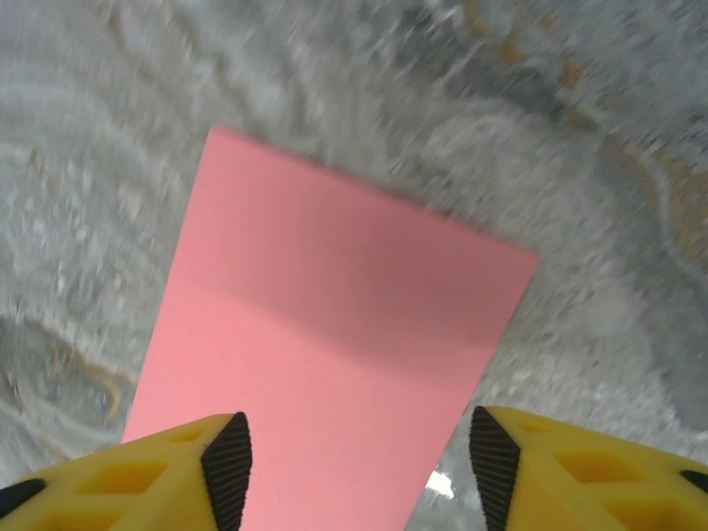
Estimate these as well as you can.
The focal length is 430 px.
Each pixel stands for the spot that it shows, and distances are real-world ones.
Measured point to point, the point at (284, 199) and the point at (172, 357) are 6.3cm apart.
The z-distance from the camera to the point at (522, 174) is 10.8cm.
The z-distance from the camera to the point at (284, 199) is 12.0cm.
